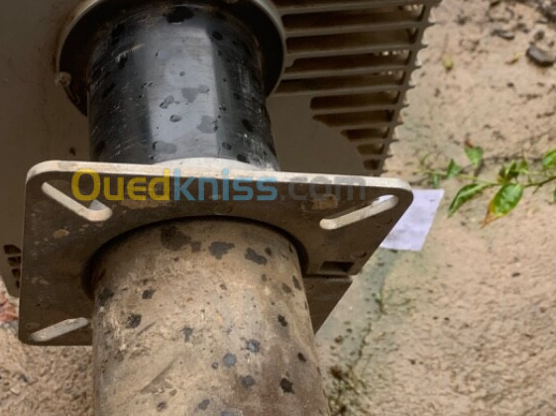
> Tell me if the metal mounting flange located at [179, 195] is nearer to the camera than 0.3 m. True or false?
False
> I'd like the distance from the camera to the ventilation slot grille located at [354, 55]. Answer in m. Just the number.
0.670
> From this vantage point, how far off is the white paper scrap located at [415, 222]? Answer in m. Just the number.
0.931
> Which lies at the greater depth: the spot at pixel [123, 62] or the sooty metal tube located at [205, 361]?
spot at pixel [123, 62]
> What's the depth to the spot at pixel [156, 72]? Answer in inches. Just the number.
22.6
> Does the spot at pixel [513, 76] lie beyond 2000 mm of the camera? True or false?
False
